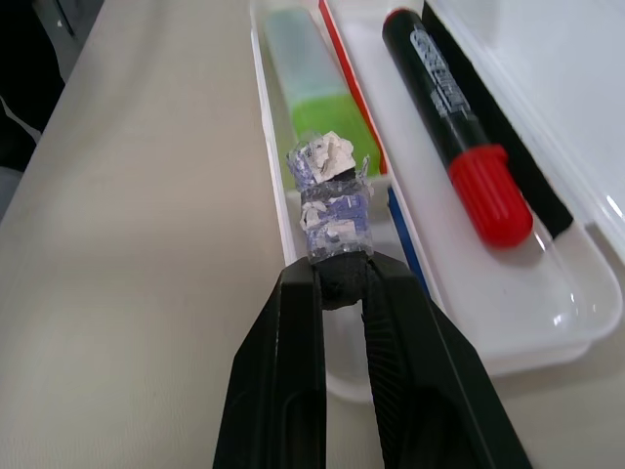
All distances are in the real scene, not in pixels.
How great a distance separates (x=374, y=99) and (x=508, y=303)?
10.6 cm

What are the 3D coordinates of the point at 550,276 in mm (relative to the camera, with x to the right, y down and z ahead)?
(77, 13, 122)

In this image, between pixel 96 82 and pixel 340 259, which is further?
pixel 96 82

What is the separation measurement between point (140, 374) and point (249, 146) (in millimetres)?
101

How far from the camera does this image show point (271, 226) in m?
0.148

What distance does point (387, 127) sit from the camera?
0.546ft

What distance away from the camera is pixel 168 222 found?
155 mm

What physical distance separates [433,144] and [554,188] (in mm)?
48

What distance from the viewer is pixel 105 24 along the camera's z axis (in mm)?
236

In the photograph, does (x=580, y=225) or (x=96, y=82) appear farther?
(x=96, y=82)

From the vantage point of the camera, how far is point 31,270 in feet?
0.482

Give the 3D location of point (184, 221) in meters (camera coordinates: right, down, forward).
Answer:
(-0.049, -0.005, 0.154)

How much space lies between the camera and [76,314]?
0.136m

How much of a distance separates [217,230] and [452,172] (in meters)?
0.091

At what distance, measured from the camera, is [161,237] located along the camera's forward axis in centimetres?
15.1

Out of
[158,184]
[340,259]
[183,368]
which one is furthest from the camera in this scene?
[158,184]

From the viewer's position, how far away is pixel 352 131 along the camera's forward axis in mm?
139

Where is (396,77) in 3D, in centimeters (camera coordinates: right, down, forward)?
(4.2, -7.4, 18.3)

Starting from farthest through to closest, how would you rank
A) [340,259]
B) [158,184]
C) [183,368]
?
1. [158,184]
2. [183,368]
3. [340,259]

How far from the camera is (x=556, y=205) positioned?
126 mm

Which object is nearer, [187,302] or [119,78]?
[187,302]

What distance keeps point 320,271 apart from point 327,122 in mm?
69

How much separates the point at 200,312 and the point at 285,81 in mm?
99
